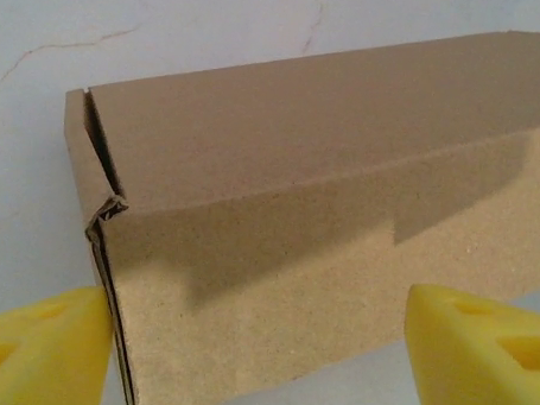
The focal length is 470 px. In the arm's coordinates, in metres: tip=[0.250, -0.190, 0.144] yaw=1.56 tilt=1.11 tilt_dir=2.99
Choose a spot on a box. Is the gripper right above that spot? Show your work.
Box: at (345, 196)
Going straight down, the gripper lands at: (174, 400)
Error right in the picture ≈ 0.018 m
Error up in the picture ≈ 0.023 m
Picture right, in the arm's axes = (cos(yaw), sin(yaw)) = (cos(1.56), sin(1.56)) = (0.011, 1.000)
Picture up, in the arm's axes = (-sin(yaw), cos(yaw)) = (-1.000, 0.011)
Move = error right × picture right + error up × picture up = 0.018 × (0.011, 1.000) + 0.023 × (-1.000, 0.011) = (-0.023, 0.018) m
Target = tip + move = (0.250, -0.190) + (-0.023, 0.018) = (0.227, -0.172) m
Length of the move = √((-0.023)² + 0.018²) = 0.029 m
Lined up (within 0.02 m)? 0.029 ≥ 0.02, so no
